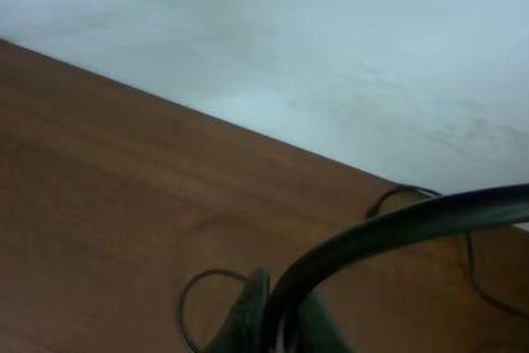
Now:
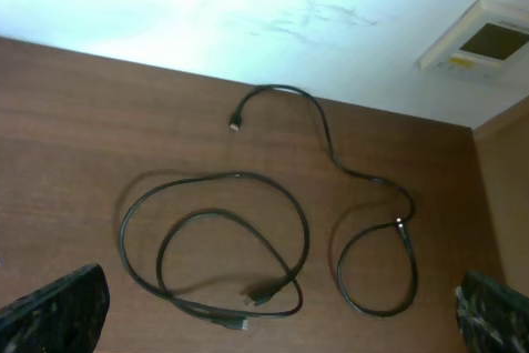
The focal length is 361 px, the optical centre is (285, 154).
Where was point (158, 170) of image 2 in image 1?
[291, 251]
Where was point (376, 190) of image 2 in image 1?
[521, 329]
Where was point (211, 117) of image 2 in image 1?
[349, 208]
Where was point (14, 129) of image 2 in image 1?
[183, 188]
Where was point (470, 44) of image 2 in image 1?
out of view
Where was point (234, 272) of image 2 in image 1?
out of view
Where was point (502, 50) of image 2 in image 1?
out of view
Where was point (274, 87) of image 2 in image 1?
[417, 189]
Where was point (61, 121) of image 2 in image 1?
[219, 188]
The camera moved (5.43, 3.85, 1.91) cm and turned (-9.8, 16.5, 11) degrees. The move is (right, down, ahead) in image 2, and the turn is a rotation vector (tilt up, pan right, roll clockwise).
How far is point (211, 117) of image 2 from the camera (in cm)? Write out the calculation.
Match in image 1: (349, 208)
Lens distortion: small
Without the rotation = (349, 208) rotated by (9.8, -16.5, -11) degrees = (248, 143)
Parallax in x = 248 - 211 = 37 px
Pixels from centre = 248 - 285 = -37 px
Depth = (focal length * move right - pixels from centre * move ahead) / parallax = (361 * 5.43 - (-37) * 1.91) / 37 = (1960.23 - (-70.67)) / 37 = 2030.9 / 37 = 54.9 cm
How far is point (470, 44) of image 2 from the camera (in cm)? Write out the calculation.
Match in image 1: out of view, so can't triangulate
Depth: about 49.2 cm
